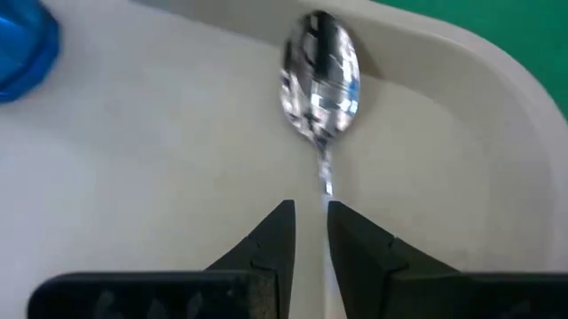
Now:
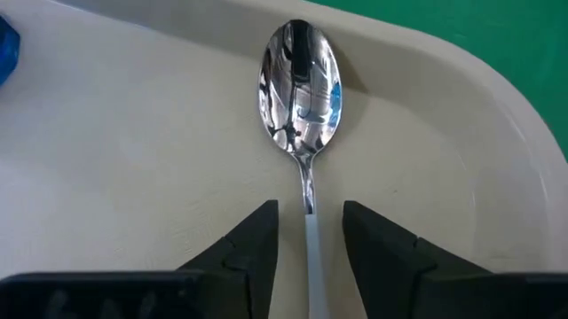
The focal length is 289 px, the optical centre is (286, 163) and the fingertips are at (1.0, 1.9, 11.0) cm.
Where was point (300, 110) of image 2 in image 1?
[320, 100]
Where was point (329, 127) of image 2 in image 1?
[347, 115]
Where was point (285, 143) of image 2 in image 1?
[305, 130]
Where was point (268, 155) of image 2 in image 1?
[289, 141]
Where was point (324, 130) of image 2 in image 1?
[342, 118]
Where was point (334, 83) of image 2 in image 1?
[351, 76]
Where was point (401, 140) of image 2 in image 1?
[416, 129]
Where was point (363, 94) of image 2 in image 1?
[380, 80]
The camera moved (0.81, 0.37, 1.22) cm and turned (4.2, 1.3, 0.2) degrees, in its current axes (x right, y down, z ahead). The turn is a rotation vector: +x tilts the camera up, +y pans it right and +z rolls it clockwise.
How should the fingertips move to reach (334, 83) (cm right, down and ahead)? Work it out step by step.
In image 1: (351, 76)
Lens distortion: small
Corrected for the turn = (351, 76) rotated by (-4.2, -1.3, -0.2) degrees = (343, 99)
Parallax in y = 99 − 83 = 16 px
Pixels from centre = 99 − 163 = -64 px
Depth = (focal length × move down − pixels from centre × move ahead) / parallax = (289 × 0.37 − (-64) × 1.22) / 16 = (106.93 − (-78.08)) / 16 = 185.01 / 16 = 11.6 cm
Right of the camera = (x − centre x) × depth / focal length = (334 − 286) × 11.6 / 289 = 1.9 cm
Down from the camera = (y − centre y) × depth / focal length = (83 − 163) × 11.6 / 289 = -3.2 cm
From the fingertips = (right, down, depth) − fingertips = (1.9, -3.2, 11.6) − (1.0, 1.9, 11.0) = (0.9, -5.1, 0.6) cm
Between the fingers? no
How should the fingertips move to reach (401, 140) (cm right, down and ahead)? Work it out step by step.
In image 1: (416, 129)
Lens distortion: small
Corrected for the turn = (416, 129) rotated by (-4.2, -1.3, -0.2) degrees = (407, 150)
Parallax in y = 150 − 140 = 10 px
Pixels from centre = 150 − 163 = -13 px
Depth = (focal length × move down − pixels from centre × move ahead) / parallax = (289 × 0.37 − (-13) × 1.22) / 10 = (106.93 − (-15.86)) / 10 = 122.79 / 10 = 12.3 cm
Right of the camera = (x − centre x) × depth / focal length = (401 − 286) × 12.3 / 289 = 4.9 cm
Down from the camera = (y − centre y) × depth / focal length = (140 − 163) × 12.3 / 289 = -1.0 cm
From the fingertips = (right, down, depth) − fingertips = (4.9, -1.0, 12.3) − (1.0, 1.9, 11.0) = (3.9, -2.9, 1.3) cm
Between the fingers? no
